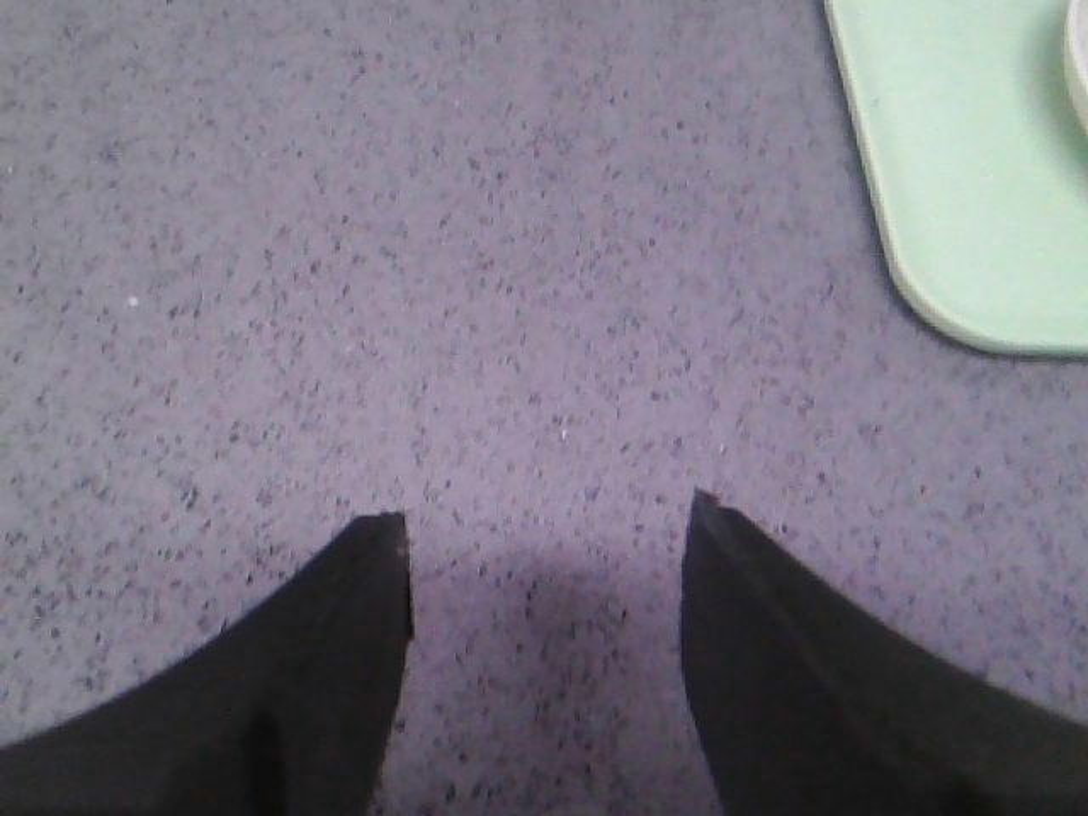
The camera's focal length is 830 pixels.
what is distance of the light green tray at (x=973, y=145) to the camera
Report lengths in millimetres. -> 312
